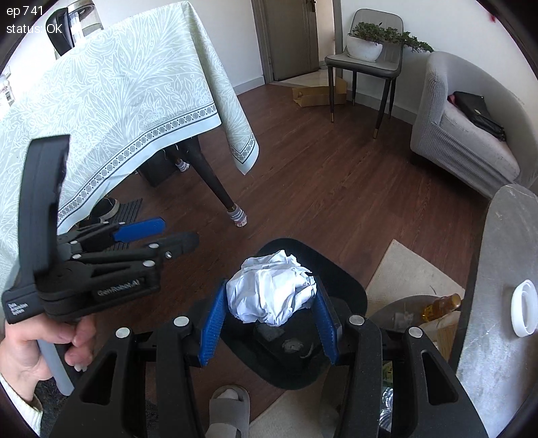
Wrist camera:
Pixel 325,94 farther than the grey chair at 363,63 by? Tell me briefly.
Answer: Something like 50.9 centimetres.
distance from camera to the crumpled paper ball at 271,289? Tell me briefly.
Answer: Estimated at 9.8 centimetres.
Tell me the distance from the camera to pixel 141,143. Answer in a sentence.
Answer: I'd say 30.8 centimetres.
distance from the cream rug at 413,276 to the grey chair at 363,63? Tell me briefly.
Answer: About 105.0 centimetres apart.
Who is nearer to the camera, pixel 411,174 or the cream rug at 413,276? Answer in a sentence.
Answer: That's the cream rug at 413,276.
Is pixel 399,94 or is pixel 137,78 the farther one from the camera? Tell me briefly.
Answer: Looks like pixel 399,94.
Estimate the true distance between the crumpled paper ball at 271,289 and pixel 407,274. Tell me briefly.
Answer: Close to 67.5 centimetres.
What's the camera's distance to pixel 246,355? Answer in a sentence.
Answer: I'd say 30.6 centimetres.
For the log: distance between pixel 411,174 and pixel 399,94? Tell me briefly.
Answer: Close to 72.9 centimetres.
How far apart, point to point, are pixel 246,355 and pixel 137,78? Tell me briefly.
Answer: 50.9 centimetres or so.
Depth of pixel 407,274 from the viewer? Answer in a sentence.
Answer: The depth is 56.8 centimetres.
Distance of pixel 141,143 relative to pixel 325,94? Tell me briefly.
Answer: roughly 141.6 centimetres
